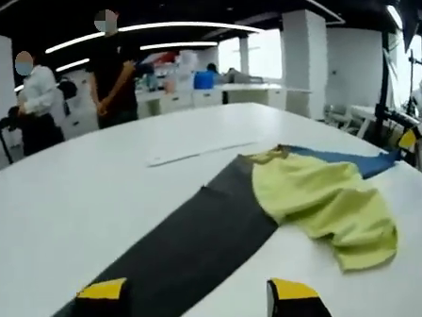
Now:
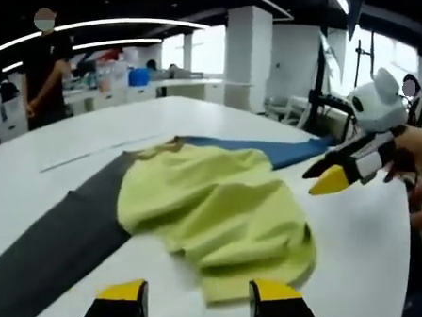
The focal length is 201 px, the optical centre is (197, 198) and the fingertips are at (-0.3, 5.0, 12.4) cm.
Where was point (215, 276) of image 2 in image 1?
[344, 253]
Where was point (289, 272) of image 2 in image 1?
[383, 253]
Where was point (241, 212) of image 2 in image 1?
[354, 210]
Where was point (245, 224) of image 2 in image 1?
[358, 218]
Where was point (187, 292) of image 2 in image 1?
[329, 264]
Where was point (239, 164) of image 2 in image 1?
[343, 174]
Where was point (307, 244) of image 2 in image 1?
[394, 235]
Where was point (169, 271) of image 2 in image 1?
[313, 250]
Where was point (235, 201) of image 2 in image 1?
[351, 202]
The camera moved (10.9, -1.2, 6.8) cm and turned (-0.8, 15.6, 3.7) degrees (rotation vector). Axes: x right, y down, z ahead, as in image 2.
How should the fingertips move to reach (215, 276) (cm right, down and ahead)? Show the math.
Same point in image 1: (344, 253)
Lens distortion: too large to triangulate
Estimated depth ≈ 15.9 cm
Right of the camera ≈ 1.5 cm
Down from the camera ≈ 6.6 cm
From the fingertips = (right, down, depth) - fingertips = (1.5, 6.6, 15.9) - (-0.3, 5.0, 12.4) = (1.8, 1.6, 3.5) cm
Between the fingers? no
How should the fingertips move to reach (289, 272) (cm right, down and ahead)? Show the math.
Same point in image 1: (383, 253)
Lens distortion: too large to triangulate
Estimated depth ≈ 16.1 cm
Right of the camera ≈ 8.5 cm
Down from the camera ≈ 6.8 cm
From the fingertips = (right, down, depth) - fingertips = (8.5, 6.8, 16.1) - (-0.3, 5.0, 12.4) = (8.8, 1.8, 3.7) cm
Between the fingers? no
